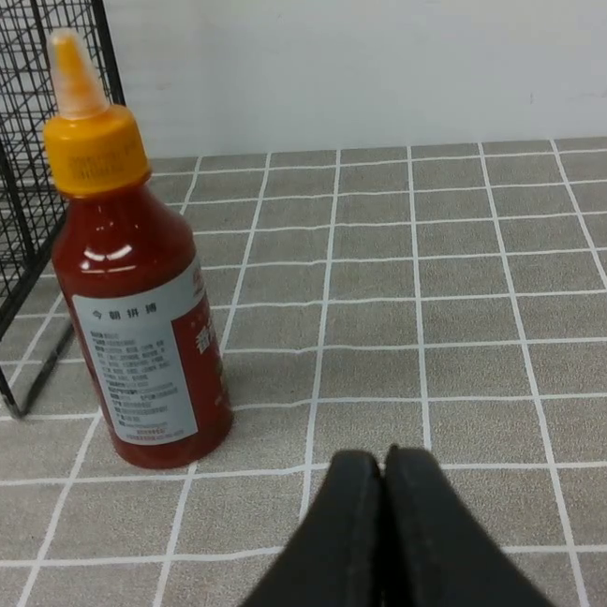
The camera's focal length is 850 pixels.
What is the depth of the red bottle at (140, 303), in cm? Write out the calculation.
True span ≈ 17.4 cm
Endpoints: (51, 35), (193, 460)
Span in the image = √((193 − 51)² + (460 − 35)²) = 448 px
Distance from the camera = focal length × true span ÷ span in the image = 850 × 17.4 ÷ 448 = 33.0 cm
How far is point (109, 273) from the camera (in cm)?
30.4
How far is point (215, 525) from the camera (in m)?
0.328
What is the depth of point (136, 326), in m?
0.314
